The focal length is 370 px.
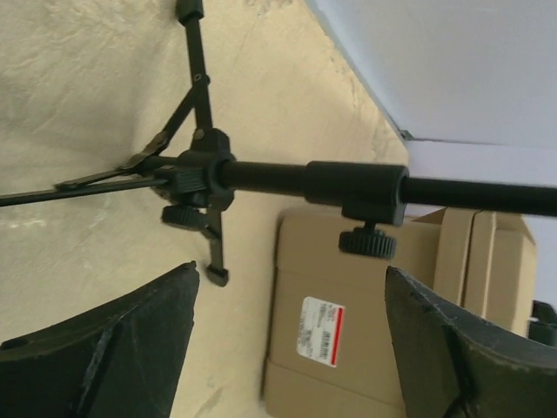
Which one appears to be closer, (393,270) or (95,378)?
(95,378)

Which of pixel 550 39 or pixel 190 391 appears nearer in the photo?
pixel 190 391

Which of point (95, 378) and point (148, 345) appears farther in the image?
point (148, 345)

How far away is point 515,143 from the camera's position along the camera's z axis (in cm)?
70.1

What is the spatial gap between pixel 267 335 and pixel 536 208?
11.83 inches

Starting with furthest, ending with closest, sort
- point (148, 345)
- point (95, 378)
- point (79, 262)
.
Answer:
point (79, 262) → point (148, 345) → point (95, 378)

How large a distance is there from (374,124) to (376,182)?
0.475m

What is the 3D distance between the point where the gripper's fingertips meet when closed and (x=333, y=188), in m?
0.037

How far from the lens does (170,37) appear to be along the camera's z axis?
0.773 feet

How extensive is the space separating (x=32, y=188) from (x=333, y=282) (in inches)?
8.89

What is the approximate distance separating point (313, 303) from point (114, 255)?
0.178 metres

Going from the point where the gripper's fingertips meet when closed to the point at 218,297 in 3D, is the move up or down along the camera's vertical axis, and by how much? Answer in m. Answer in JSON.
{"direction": "down", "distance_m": 0.044}

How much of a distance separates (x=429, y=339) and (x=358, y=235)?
0.179 feet

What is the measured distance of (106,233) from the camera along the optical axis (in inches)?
8.42

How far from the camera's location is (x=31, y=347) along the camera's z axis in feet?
0.240

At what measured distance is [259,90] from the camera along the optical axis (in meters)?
0.318

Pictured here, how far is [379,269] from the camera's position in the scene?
29.6 centimetres

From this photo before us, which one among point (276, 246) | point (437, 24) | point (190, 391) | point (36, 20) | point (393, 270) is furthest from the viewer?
point (437, 24)

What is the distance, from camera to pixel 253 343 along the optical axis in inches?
13.79

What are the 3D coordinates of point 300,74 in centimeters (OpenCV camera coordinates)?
(2.3, -13.3, 37.1)

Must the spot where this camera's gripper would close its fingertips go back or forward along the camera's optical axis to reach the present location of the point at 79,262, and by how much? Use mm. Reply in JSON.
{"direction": "forward", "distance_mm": 55}

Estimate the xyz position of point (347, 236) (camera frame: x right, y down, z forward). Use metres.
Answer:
(0.026, 0.010, 0.140)

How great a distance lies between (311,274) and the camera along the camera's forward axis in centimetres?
33.5

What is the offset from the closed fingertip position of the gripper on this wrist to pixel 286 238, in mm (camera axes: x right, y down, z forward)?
(3, 2, 202)

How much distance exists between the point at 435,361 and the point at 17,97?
19.3 cm

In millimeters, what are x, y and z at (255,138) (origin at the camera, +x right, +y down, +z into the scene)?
(-19, -60, 320)

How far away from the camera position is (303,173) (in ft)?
0.500
